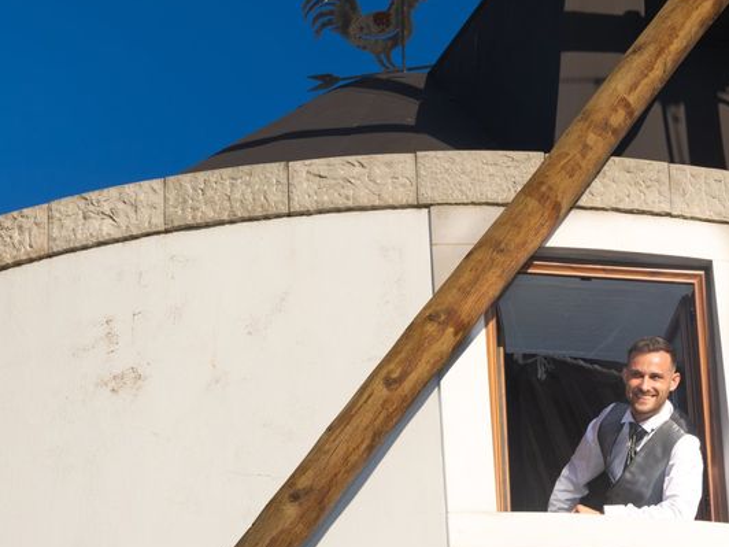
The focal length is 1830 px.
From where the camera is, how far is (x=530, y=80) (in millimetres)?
15514

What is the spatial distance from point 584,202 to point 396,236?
51.2 inches

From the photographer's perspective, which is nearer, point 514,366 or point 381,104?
point 514,366

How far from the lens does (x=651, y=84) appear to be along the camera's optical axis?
41.0ft

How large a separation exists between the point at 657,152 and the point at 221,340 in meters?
4.29

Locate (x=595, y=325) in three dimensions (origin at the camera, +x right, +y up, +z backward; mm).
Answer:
(1586, -358, -12532)

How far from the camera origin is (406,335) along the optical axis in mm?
11358

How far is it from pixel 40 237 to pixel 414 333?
2986mm

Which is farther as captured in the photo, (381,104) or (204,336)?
(381,104)

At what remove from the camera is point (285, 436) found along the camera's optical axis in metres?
11.8

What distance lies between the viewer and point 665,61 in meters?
12.6

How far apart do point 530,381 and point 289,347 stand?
1646mm

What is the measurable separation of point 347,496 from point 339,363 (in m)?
0.92

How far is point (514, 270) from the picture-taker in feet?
38.5

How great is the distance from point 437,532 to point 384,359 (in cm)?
118

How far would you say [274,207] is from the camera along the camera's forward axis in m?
12.4

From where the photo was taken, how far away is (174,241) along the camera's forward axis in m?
12.5

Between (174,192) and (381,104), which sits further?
(381,104)

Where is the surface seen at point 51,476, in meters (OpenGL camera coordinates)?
(-2.06, -1.34, -12.06)

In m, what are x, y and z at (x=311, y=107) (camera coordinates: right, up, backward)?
(-0.48, 1.52, -16.71)

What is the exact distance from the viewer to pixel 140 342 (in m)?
12.2
